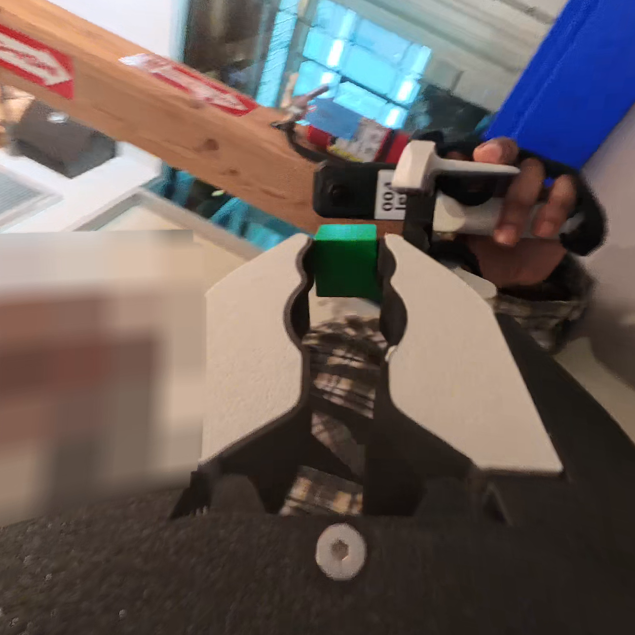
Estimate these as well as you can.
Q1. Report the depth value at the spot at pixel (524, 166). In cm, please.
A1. 24 cm

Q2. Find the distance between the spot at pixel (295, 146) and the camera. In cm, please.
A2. 85 cm

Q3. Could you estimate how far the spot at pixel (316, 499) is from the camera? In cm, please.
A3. 39 cm

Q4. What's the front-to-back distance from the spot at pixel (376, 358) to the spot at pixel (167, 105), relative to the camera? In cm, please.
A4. 41 cm

